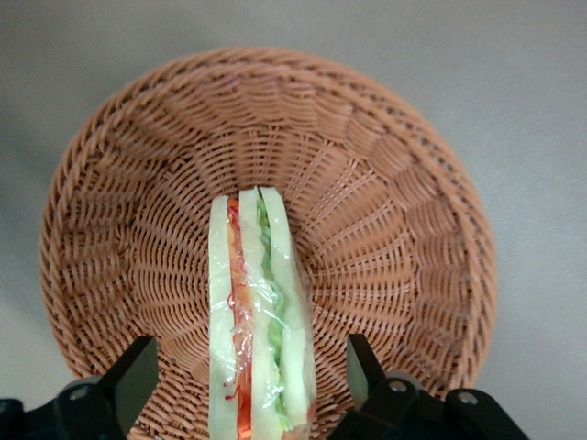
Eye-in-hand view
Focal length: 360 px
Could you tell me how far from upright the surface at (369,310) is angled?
86°
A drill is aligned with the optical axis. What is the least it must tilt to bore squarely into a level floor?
15°
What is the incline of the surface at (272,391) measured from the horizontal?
41°
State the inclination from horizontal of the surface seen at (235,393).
31°
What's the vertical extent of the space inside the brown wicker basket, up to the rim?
0.05m
